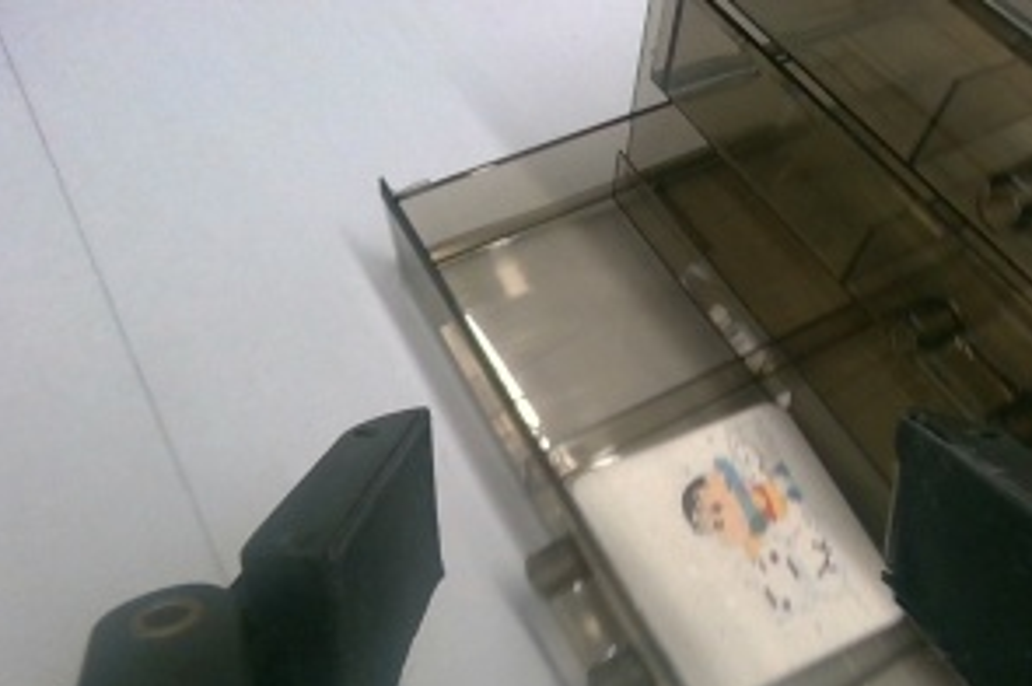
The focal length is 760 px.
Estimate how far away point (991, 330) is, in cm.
13.6
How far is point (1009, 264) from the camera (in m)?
0.13
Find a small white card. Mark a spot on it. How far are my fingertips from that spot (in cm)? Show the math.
Where the fingertips would meet: pixel (657, 463), depth ≈ 11.2 cm
Small white card: pixel (736, 540), depth ≈ 16.5 cm
Forward = object depth − fingertip depth = 16.5 − 11.2 = 5.3 cm
Right of the fingertips ≈ 2.1 cm
Down from the fingertips ≈ 2.0 cm
Total distance = √(forward² + right² + down²) = √(5.3² + 2.1² + 2.0²) = 6.0 cm
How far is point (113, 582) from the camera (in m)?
0.16
